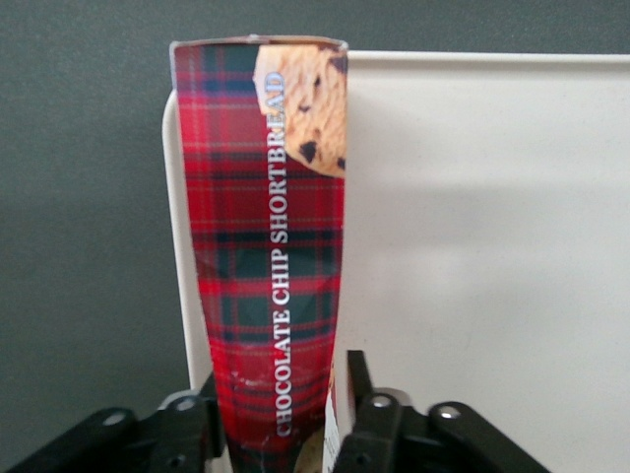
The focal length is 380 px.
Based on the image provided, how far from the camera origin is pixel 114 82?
167mm

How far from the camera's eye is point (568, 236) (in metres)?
0.20

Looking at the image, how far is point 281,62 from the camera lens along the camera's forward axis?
0.09 m

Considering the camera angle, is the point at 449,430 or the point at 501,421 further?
the point at 501,421

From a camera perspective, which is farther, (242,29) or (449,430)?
(242,29)

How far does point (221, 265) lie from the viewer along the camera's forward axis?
0.10 meters

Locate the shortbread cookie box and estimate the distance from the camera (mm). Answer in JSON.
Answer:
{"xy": [271, 247], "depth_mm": 101}

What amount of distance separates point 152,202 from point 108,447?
0.368 ft

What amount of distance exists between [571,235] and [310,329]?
171 millimetres

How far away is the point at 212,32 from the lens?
0.544ft

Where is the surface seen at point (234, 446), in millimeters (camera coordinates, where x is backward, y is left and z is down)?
(-117, 26, 63)

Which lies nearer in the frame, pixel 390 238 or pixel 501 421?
pixel 390 238

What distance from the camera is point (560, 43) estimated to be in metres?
0.18

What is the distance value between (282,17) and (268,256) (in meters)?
0.12

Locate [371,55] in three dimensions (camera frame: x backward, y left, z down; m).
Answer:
(-0.172, -0.024, -0.084)

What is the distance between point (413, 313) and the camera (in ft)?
0.68

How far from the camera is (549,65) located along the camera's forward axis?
181 millimetres

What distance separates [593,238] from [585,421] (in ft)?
0.39
